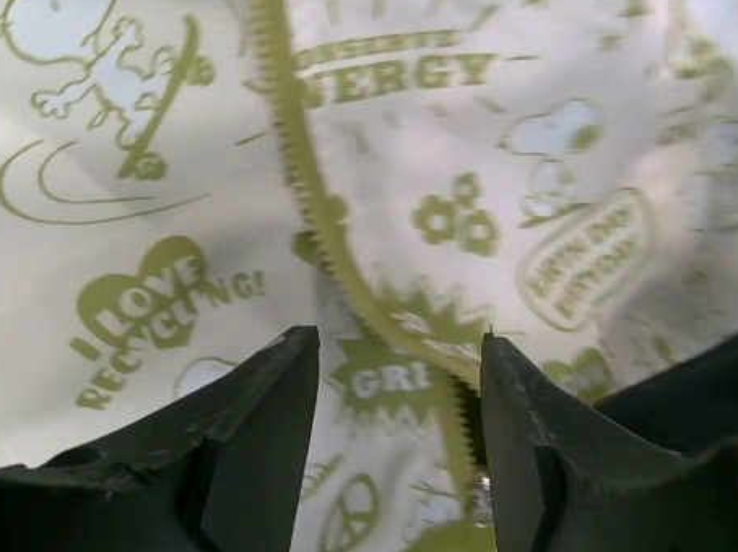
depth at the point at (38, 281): 16cm
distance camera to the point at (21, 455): 16cm
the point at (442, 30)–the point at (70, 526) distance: 19cm
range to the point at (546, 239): 24cm
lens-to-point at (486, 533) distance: 25cm
